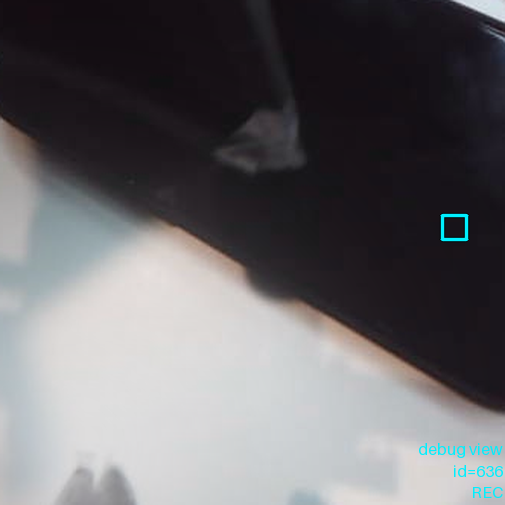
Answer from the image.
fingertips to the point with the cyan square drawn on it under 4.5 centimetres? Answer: Nope.
